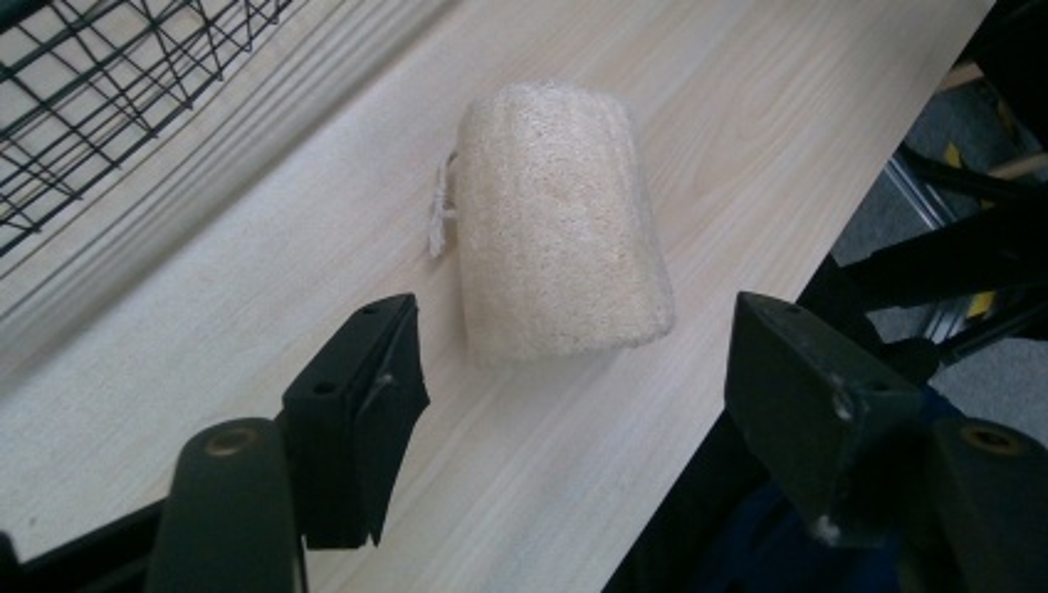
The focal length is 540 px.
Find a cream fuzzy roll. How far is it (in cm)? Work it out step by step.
Location: (564, 280)
Opposite edges: (540, 84), (574, 351)
Apparent size = √((574 - 540)² + (351 - 84)²) = 269 px
Physical size ≈ 7.5 cm
Distance = focal length · physical size / apparent size = 540 · 7.5 / 269 = 15.1 cm
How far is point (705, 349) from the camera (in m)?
0.23
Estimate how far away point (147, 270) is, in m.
0.16
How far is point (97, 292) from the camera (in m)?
0.15
